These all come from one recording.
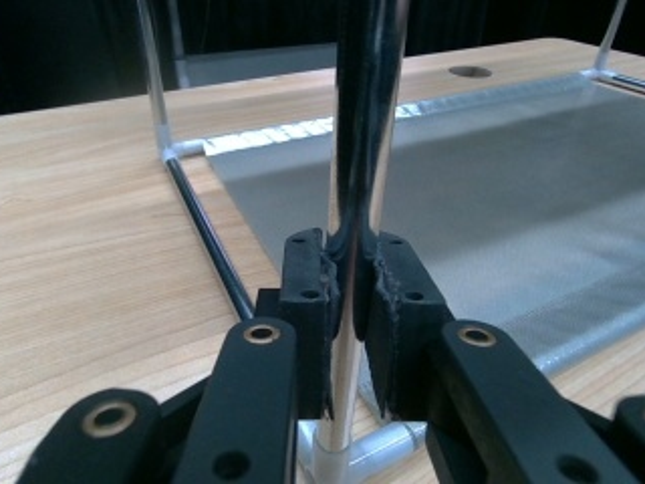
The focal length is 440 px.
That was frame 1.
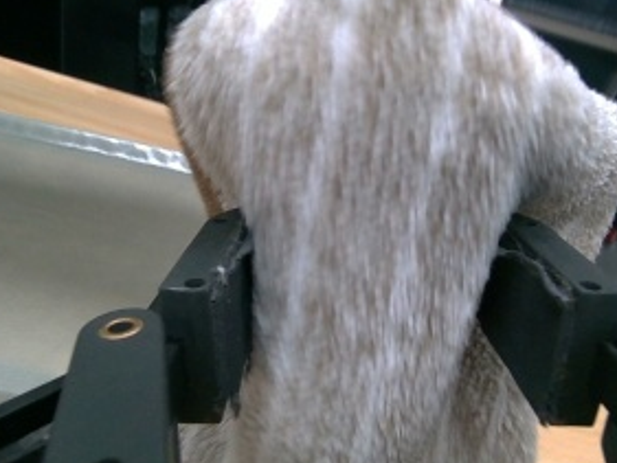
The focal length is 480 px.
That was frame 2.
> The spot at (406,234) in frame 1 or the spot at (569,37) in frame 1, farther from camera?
the spot at (569,37) in frame 1
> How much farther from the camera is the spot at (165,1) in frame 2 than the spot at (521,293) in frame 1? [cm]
146.1 cm
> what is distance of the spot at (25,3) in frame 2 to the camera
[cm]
129.8 cm
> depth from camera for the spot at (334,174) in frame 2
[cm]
8.3 cm
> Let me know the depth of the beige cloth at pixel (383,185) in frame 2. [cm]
8.3 cm
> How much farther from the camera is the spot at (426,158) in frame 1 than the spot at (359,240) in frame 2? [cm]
25.1 cm
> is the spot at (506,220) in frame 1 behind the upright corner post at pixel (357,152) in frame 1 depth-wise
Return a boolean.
true
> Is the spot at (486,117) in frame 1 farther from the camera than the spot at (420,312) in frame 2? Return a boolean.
true
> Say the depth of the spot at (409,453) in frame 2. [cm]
8.8 cm
